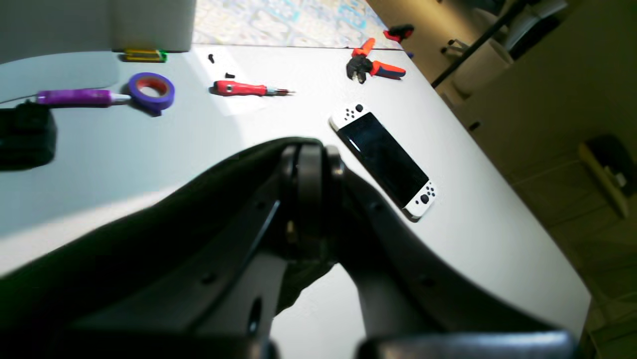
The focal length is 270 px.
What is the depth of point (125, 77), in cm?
34.2
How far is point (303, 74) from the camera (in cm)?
52.8
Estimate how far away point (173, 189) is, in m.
0.301
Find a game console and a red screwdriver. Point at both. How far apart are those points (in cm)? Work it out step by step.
Game console: pixel (383, 159), depth ~ 49.3 cm
Red screwdriver: pixel (244, 89), depth ~ 41.7 cm
Difference in the image plane ~ 25.1 cm
Depth difference = 49.3 - 41.7 = 7.6 cm
Total distance = sqrt(difference in the image plane**2 + depth difference**2) = sqrt(25.1**2 + 7.6**2) = 26.2 cm
